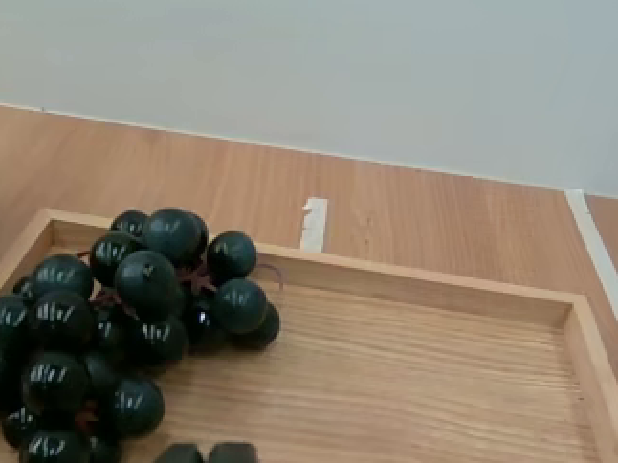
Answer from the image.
Query: Compute the depth of pixel (18,289) in camera coordinates. Measure in inches. Format: JSON
Result: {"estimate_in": 10.5}
Query: What is the distance between pixel (0,431) and pixel (18,289), measured point to point? Measure in inches. Format: JSON
Result: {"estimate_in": 2.0}
Query: Can you estimate how far pixel (400,379) is from pixel (48,230)? Measure in inches. Format: JSON
Result: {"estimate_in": 6.9}
Query: Which has more distance from the camera: pixel (400,379) or pixel (551,175)? Format: JSON
Result: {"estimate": "pixel (551,175)"}
Query: Estimate the distance from the camera to pixel (0,431). Measure in inches. Format: JSON
Result: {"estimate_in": 10.1}
Query: Let me check the distance from pixel (263,94) to pixel (551,175). Measure in inches. Format: JSON
Result: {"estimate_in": 7.6}
